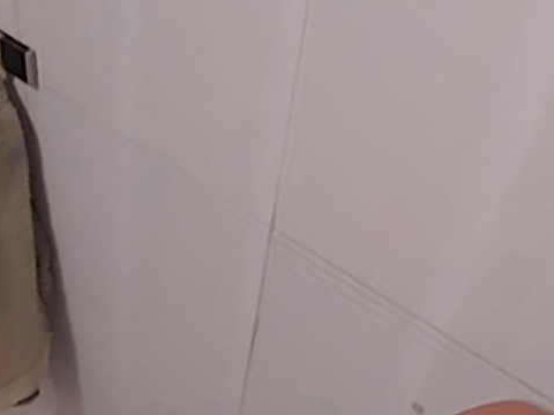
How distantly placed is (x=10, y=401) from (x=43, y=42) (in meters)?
0.40

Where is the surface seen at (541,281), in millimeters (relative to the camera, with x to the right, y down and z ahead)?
(158, 45, 461)

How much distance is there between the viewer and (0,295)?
0.77 metres

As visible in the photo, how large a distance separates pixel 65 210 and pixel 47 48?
0.17 meters

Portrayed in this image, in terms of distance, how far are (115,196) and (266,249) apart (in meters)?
0.18

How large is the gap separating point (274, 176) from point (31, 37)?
26.1 centimetres

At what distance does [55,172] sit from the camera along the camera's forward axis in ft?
2.45

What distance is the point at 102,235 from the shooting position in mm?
742

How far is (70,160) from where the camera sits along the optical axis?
2.390ft

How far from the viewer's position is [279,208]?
1.881ft

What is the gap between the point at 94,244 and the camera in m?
0.76

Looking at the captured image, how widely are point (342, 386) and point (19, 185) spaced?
0.36 meters

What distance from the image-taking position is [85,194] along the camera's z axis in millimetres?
738

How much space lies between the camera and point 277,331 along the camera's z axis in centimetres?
62.3

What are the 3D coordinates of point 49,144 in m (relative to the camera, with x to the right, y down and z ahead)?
(-0.218, -0.060, 0.731)

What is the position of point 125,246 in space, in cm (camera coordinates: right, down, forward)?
(-14.5, 3.7, 72.6)

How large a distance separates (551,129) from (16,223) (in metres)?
0.51

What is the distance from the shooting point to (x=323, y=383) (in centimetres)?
59.8
